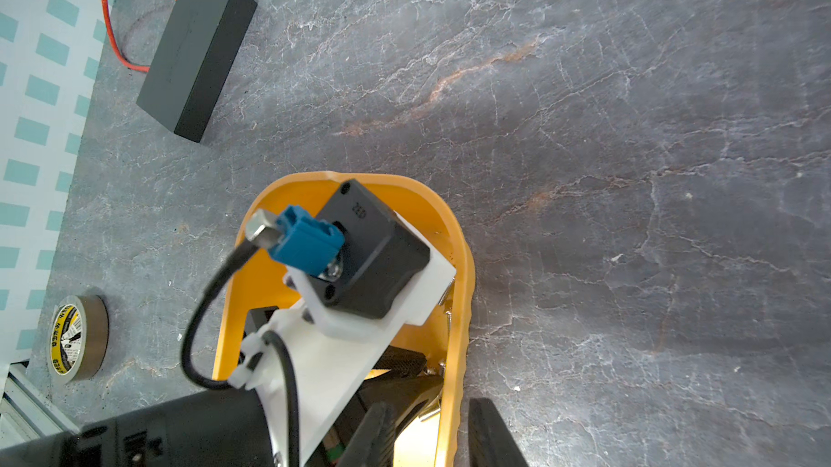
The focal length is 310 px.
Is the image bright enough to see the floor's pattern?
Yes, the light is good and the veins in the grey surface show clearly.
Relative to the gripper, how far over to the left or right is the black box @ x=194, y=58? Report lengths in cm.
26.0cm to the left.
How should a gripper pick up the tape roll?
Grip it gently by its outer sides.
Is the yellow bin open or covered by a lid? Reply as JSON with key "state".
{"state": "open"}
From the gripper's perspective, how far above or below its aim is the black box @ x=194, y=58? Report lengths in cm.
11.6cm up.
